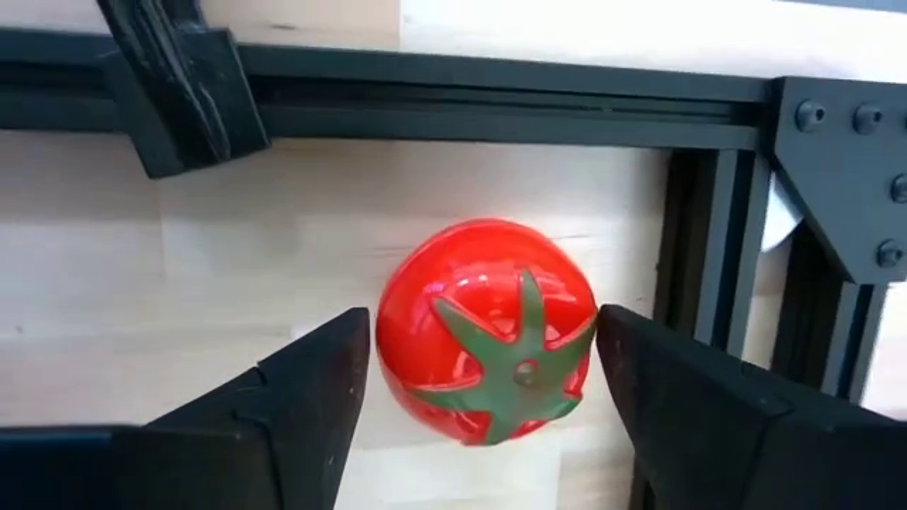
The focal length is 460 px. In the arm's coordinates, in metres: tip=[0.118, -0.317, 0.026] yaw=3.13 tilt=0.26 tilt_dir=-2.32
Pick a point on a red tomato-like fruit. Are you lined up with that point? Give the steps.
Red tomato-like fruit: pixel (482, 340)
Spot straight below the gripper: (495, 331)
Error right in the image ~ -0.005 m
Error up in the image ~ 0.001 m
Image right, in the arm's axes = (cos(yaw), sin(yaw)) = (cos(3.13), sin(3.13)) = (-1.000, 0.012)
Image up, in the arm's axes = (-sin(yaw), cos(yaw)) = (-0.012, -1.000)
Move = error right * image right + error up * image up = -0.005 * (-1.000, 0.012) + 0.001 * (-0.012, -1.000) = (0.005, -0.001) m
New position = tip + move = (0.118, -0.317) + (0.005, -0.001) = (0.123, -0.318) m
Distance to move = sqrt(0.005**2 + (-0.001)**2) = 0.005 m
Lined up (within 0.02 m)? 0.005 < 0.02, so yes
